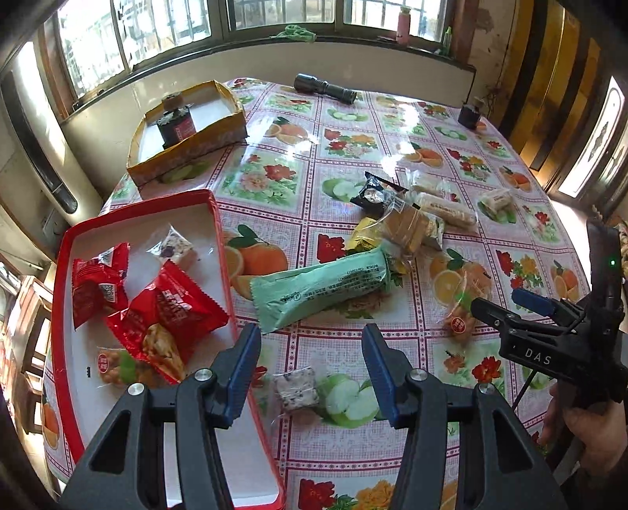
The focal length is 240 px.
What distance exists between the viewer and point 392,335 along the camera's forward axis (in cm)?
20.9

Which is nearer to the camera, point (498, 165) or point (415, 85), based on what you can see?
point (498, 165)

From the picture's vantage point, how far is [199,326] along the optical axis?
0.561ft

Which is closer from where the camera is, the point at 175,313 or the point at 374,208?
the point at 175,313

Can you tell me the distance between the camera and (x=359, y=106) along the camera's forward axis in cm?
46.5

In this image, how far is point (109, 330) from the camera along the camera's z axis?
164 millimetres

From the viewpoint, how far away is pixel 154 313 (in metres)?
0.142

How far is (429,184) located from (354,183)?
106 mm

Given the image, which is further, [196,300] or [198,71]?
[198,71]

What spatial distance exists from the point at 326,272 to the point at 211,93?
0.492 m

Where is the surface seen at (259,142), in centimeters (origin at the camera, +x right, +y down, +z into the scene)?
(-7.6, -18.0, 31.7)

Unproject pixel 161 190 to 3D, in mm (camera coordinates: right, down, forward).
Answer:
(-195, -97, 262)

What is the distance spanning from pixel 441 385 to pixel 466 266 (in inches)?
9.03

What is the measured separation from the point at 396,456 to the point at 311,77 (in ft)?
2.268

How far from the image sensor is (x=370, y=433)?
0.163m

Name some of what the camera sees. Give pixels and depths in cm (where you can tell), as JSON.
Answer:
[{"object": "clear-wrapped peanut snack", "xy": [118, 365]}, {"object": "floral tablecloth", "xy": [353, 157], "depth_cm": 34.0}, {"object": "yellow box", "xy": [185, 157], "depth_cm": 27.5}, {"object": "red tray", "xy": [214, 220], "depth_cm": 20.3}, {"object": "black flashlight", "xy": [326, 89], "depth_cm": 45.9}, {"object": "long green packet", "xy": [322, 288], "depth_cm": 20.7}]

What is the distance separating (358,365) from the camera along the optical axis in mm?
196

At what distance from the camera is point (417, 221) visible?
229mm
